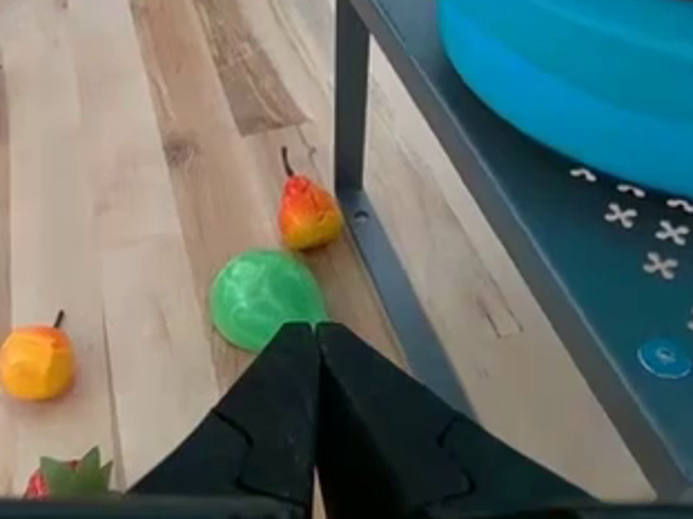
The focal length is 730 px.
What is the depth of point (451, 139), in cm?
20.0
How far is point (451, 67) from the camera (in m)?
0.212
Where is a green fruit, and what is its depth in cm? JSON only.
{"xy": [268, 295], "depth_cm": 31.2}
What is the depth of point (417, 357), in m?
0.306
